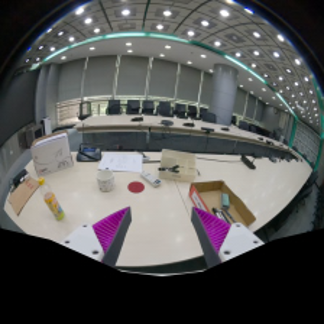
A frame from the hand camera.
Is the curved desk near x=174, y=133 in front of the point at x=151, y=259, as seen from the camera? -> No.
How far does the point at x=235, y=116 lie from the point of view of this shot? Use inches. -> 256.7 in.
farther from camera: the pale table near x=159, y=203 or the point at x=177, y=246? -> The pale table near x=159, y=203.
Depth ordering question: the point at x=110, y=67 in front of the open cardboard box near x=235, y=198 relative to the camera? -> No.
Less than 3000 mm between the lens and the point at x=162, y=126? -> Yes.
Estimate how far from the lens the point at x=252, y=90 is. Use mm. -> 5059 mm.
